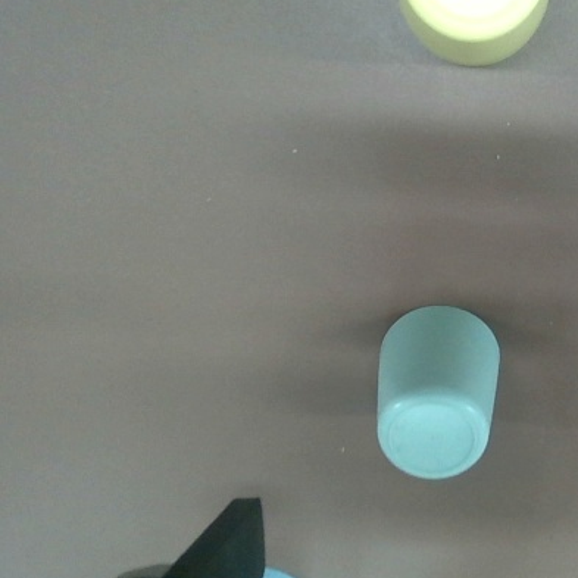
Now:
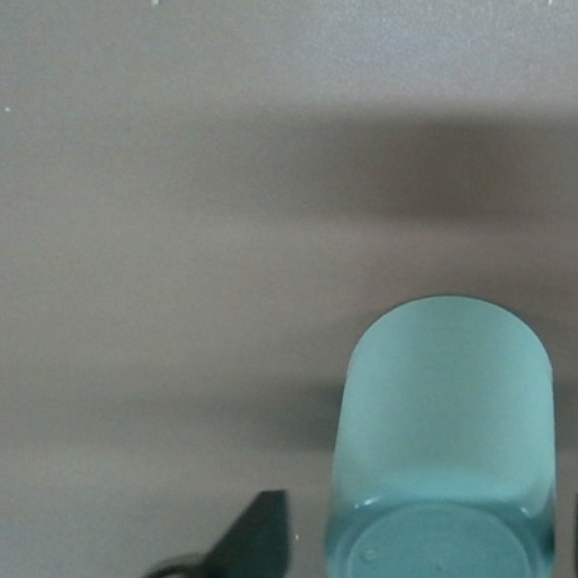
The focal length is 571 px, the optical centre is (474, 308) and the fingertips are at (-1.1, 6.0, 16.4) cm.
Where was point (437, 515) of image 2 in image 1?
[436, 411]
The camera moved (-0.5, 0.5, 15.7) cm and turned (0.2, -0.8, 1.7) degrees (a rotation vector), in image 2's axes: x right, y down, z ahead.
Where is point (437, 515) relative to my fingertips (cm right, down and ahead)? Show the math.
Match in image 1: (436, 411)
Lens distortion: small
Without the rotation = (436, 411) rotated by (-0.2, 0.8, -1.7) degrees = (447, 414)
Disparity in y = 414 - 515 = -101 px
Pixels from centre = 414 - 308 = 106 px
Depth = (focal length · move down - pixels from centre · move ahead) / disparity = (571 · 0.5 - 106 · 15.7) / (-101) = (285.5 - 1664.2) / (-101) = -1378.7 / (-101) = 13.7 cm
Right of the camera = (x - centre x) · depth / focal length = (437 - 474) · 13.7 / 571 = -0.9 cm
Down from the camera = (y - centre y) · depth / focal length = (515 - 308) · 13.7 / 571 = 5.0 cm
Offset = (right, down, depth) - fingertips = (-0.9, 5.0, 13.7) - (-1.1, 6.0, 16.4) = (0.2, -1.0, -2.7) cm
Would closing now pinch that exact spot? maybe
